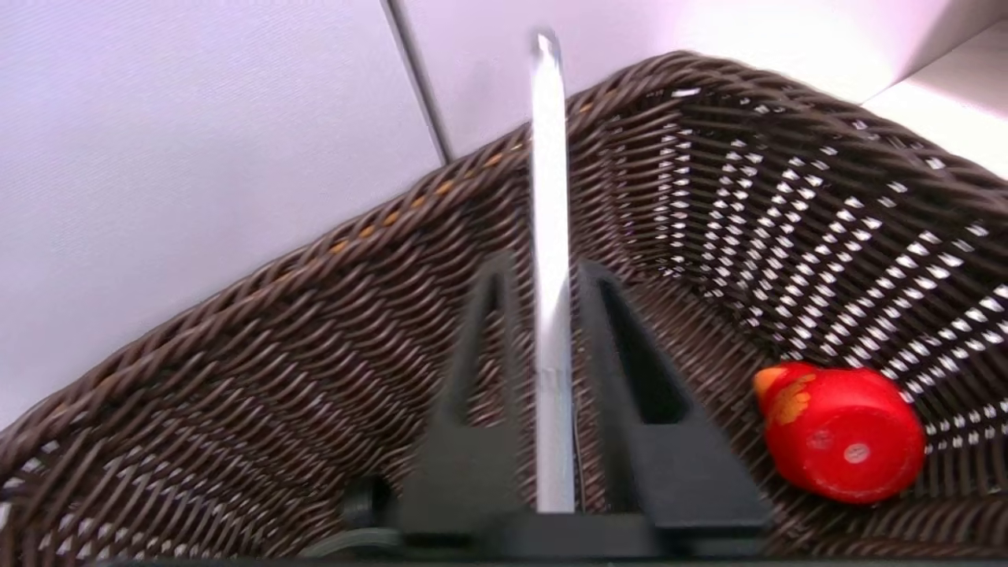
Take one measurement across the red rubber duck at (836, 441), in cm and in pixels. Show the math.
True span ≈ 4.5 cm
Opposite edges: (831, 499), (843, 368)
Apparent span = √((843 − 831)² + (499 − 368)²) = 132 px
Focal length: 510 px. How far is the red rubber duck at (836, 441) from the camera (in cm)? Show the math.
Depth = focal length × true span ÷ apparent span = 510 × 4.5 ÷ 132 = 17.4 cm
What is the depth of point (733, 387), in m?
0.212
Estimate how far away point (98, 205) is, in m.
0.139
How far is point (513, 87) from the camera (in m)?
0.184
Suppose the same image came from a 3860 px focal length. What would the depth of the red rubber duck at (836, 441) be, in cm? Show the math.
Depth = focal length × true span ÷ apparent span = 3860 × 4.5 ÷ 132 = 131.6 cm
